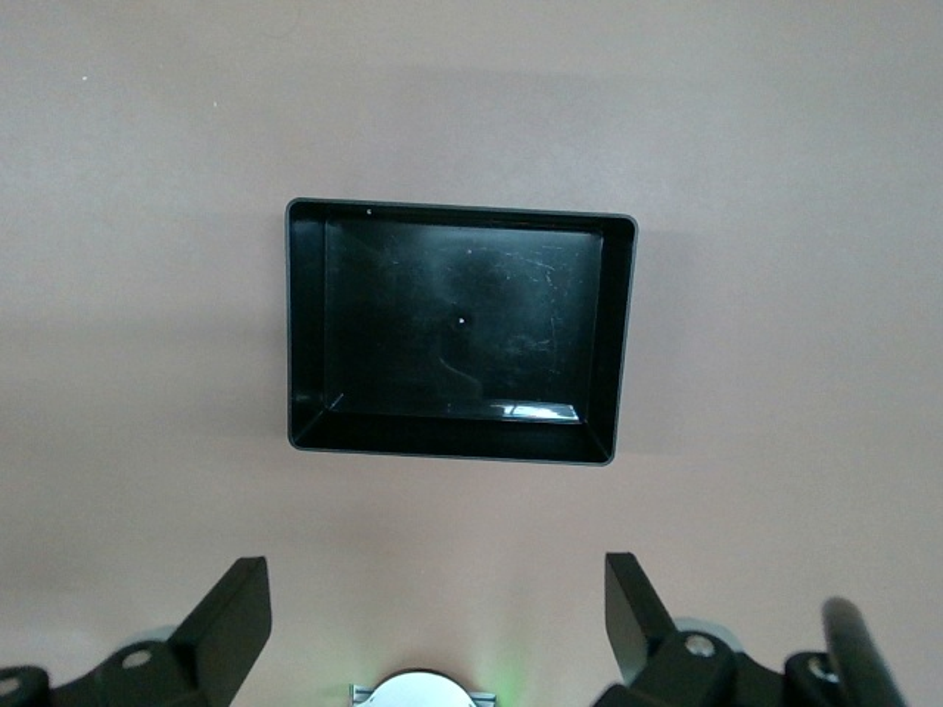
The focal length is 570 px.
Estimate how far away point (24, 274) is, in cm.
64.0
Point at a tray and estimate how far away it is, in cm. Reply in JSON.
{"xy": [457, 330], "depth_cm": 64.1}
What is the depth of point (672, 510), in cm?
67.4
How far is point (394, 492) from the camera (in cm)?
68.2
